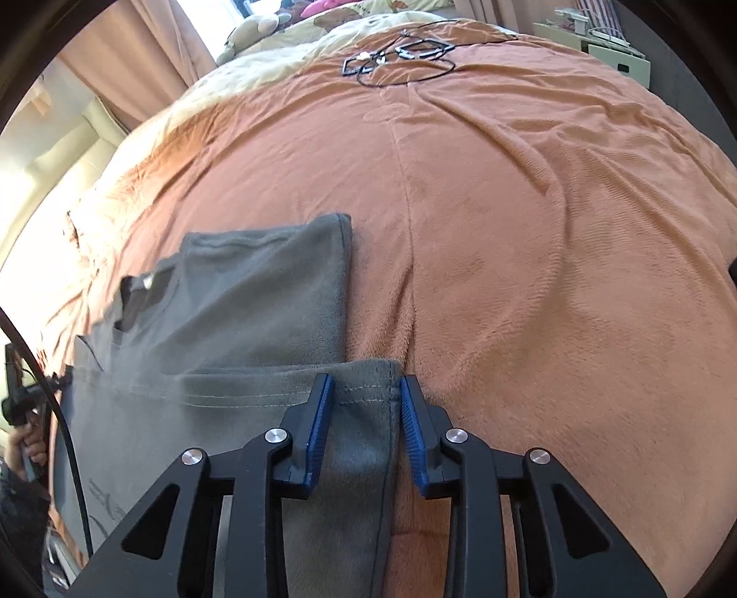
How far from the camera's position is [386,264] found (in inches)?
6.47

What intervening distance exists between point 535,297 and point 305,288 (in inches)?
5.05

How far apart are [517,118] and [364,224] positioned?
18.7cm

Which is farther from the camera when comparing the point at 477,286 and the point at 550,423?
the point at 477,286

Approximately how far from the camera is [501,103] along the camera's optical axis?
0.718 ft

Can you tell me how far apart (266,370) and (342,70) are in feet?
1.814

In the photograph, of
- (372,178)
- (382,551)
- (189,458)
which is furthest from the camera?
(372,178)

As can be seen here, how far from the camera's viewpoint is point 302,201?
0.237 m

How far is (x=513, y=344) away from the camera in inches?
4.80

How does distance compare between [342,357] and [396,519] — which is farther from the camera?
[342,357]

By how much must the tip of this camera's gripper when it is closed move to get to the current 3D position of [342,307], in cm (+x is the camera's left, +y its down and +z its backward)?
(1.5, -3.9, -2.8)

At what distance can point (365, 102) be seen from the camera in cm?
31.1

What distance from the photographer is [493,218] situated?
0.157 metres

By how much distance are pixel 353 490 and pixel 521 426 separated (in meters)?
0.076

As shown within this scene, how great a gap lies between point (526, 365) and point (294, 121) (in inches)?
16.93

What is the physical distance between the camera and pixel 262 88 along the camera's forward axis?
0.523 metres

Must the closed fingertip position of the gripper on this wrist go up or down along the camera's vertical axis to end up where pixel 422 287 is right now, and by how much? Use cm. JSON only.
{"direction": "up", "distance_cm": 4.9}

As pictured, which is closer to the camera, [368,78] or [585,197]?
[585,197]

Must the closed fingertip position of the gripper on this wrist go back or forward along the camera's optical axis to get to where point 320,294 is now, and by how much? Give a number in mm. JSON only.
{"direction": "forward", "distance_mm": 34}

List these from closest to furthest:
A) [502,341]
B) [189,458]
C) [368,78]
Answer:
[189,458], [502,341], [368,78]

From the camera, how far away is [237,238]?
0.222m

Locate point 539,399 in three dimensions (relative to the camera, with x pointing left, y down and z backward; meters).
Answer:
(-0.074, 0.038, -0.106)

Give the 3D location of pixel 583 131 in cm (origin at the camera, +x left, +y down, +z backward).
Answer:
(-19.2, -16.0, -16.5)

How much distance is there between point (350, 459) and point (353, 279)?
99 millimetres

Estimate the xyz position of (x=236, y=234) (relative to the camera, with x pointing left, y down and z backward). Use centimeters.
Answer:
(11.3, -6.6, -22.6)

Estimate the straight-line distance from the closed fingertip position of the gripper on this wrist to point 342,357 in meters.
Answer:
0.024

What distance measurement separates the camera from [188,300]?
0.217 meters
